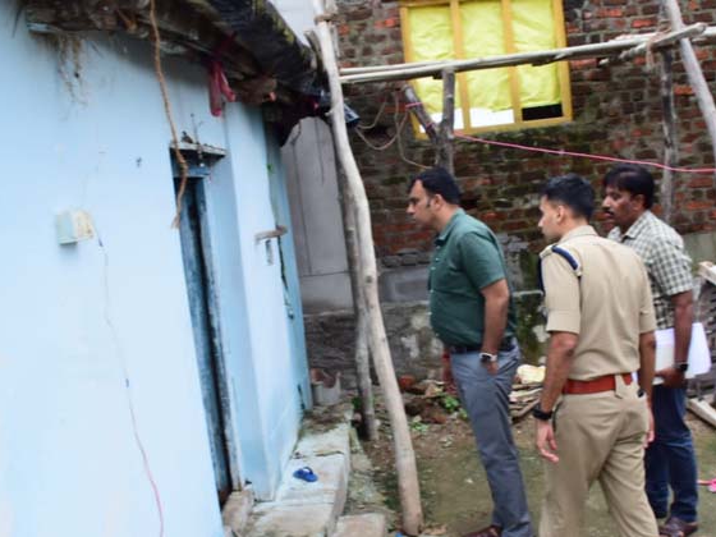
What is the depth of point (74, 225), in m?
2.42
